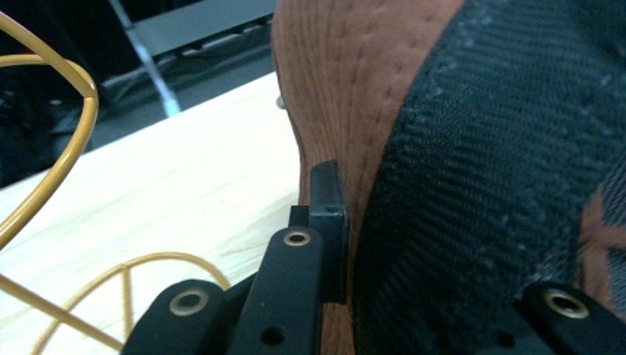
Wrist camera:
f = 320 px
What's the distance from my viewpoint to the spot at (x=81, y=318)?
258 mm.

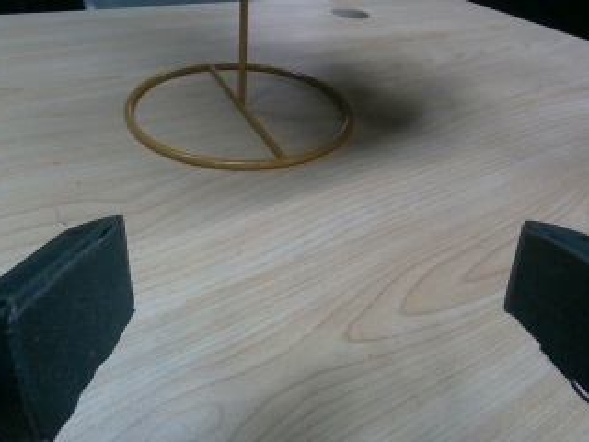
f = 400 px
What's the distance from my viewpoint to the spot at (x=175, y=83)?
315 mm.

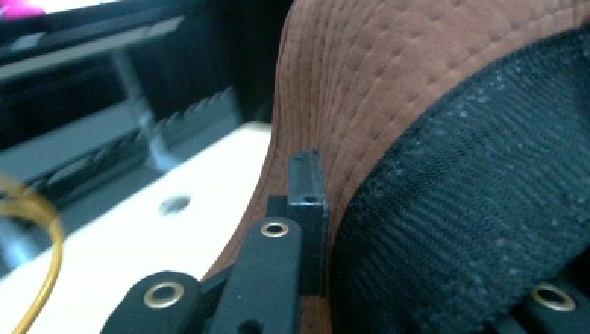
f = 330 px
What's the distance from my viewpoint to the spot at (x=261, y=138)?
634 mm.

